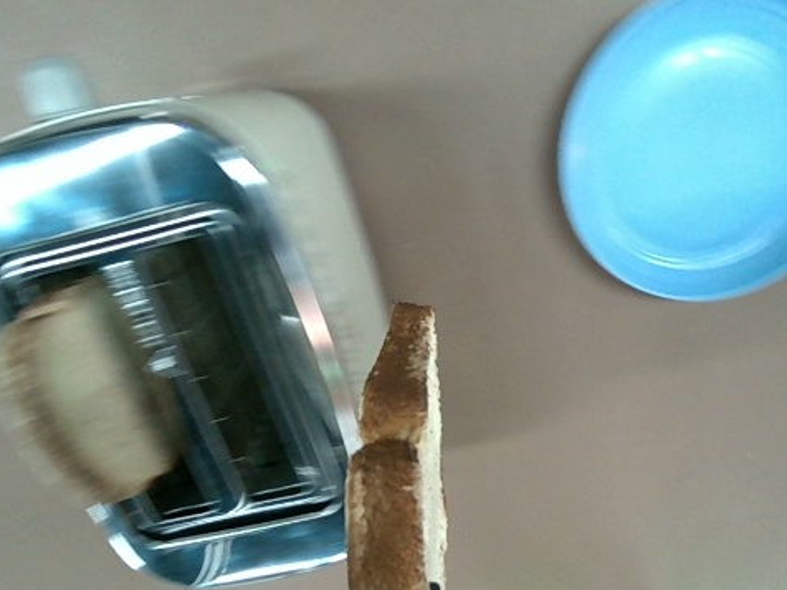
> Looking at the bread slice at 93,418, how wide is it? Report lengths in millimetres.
63 millimetres
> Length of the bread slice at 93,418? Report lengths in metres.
0.097 metres
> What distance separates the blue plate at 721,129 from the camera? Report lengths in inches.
16.3 inches
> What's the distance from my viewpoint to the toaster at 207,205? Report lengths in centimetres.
26.5 centimetres
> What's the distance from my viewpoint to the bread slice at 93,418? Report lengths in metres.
0.283 metres
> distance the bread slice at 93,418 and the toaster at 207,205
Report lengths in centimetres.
10.8 centimetres
